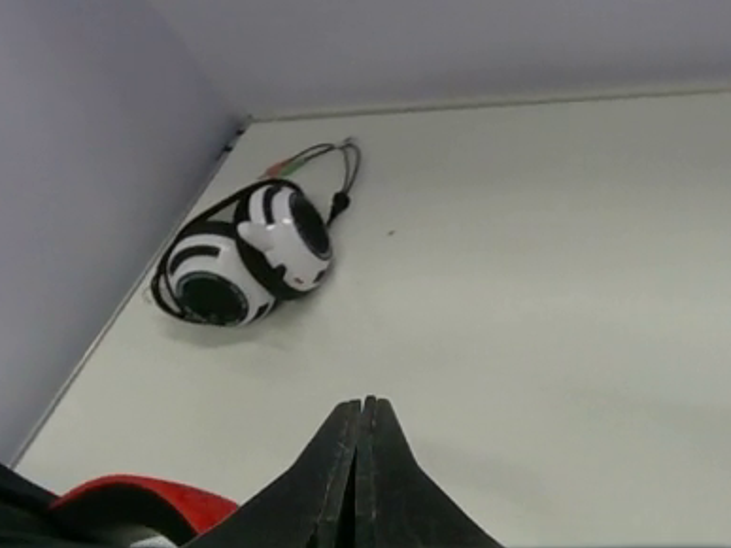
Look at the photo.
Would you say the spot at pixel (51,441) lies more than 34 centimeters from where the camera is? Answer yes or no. yes
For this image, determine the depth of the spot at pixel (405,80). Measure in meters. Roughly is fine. approximately 0.79 meters
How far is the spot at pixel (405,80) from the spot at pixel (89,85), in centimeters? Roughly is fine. approximately 35 centimeters
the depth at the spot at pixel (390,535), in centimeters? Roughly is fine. approximately 8 centimeters
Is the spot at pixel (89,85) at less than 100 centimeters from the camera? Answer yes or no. yes
